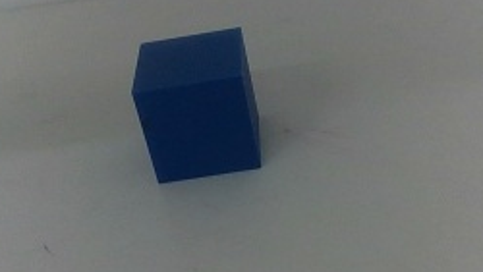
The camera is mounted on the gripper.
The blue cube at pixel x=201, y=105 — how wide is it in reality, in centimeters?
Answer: approx. 5 centimeters
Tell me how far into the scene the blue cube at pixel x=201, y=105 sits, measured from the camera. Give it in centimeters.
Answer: approx. 40 centimeters
